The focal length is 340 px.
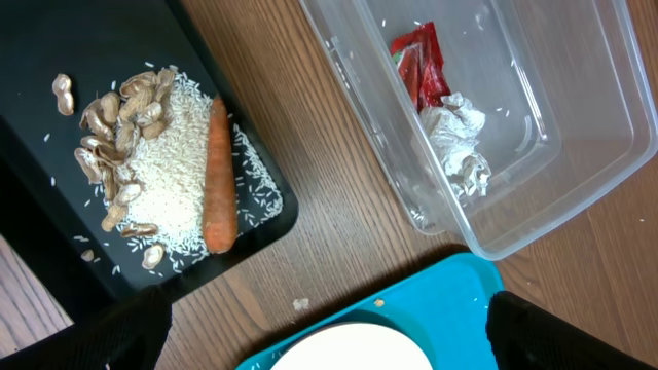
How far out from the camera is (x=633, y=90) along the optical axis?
0.847 feet

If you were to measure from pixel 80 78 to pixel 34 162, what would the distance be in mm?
75

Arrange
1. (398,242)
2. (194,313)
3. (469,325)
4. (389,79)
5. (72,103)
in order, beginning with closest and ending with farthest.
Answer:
(389,79)
(72,103)
(194,313)
(398,242)
(469,325)

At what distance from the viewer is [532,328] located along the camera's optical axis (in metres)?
0.076

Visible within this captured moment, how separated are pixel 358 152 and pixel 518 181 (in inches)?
7.04

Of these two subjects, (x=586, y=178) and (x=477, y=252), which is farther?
(x=586, y=178)

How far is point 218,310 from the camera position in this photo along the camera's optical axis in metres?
0.305

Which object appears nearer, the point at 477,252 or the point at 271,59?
the point at 477,252

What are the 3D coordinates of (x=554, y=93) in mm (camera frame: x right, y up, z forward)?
(219, 91, 322)

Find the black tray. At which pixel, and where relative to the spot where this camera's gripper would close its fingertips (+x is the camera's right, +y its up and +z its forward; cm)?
[41, 51], offset (-21.9, 13.6, 15.7)

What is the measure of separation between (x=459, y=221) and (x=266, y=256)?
172 millimetres

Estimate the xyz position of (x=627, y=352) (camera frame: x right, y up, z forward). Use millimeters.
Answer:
(383, -214, 427)

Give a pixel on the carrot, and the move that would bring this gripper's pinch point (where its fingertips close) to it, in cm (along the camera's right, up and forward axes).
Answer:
(215, 176), offset (-9.2, 4.2, 17.6)

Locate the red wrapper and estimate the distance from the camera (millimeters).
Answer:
(422, 67), 287 millimeters

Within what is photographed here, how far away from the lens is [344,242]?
32.5cm

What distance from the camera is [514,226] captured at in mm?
260

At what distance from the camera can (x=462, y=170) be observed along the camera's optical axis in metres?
0.276

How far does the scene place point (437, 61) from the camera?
28.7cm

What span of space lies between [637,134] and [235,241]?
1.132 feet

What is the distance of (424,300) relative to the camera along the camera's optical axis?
1.144 ft

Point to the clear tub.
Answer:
(576, 154)
